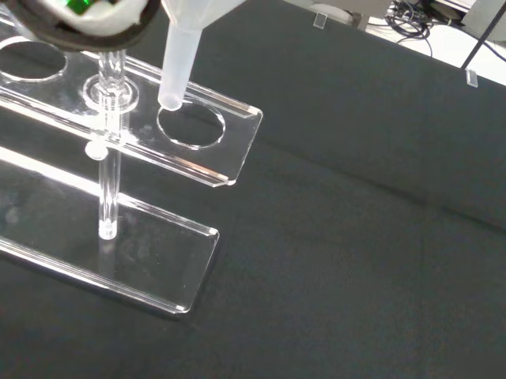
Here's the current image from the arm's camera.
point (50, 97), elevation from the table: 183 mm
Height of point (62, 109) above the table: 183 mm
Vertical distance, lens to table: 418 mm
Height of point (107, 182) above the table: 93 mm
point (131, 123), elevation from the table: 183 mm
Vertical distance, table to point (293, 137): 0 mm
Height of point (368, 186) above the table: 0 mm
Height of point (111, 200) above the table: 67 mm
